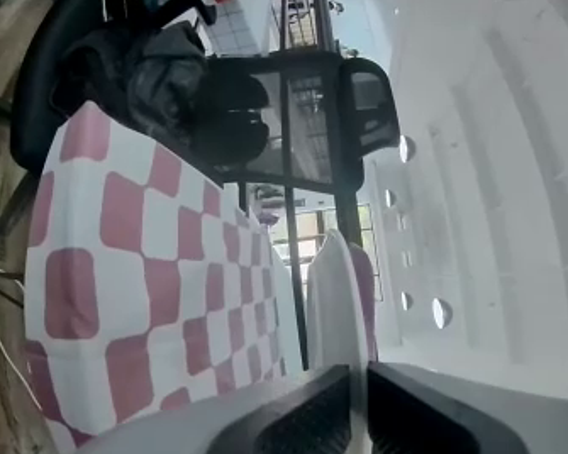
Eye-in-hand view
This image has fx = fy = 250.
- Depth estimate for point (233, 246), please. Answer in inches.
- 23.5 in.
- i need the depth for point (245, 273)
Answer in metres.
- 0.634 m.
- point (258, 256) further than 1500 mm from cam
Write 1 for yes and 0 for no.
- 0
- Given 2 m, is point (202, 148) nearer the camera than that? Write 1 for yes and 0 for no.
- 1
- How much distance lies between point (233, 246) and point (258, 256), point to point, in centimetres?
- 15.4 cm.
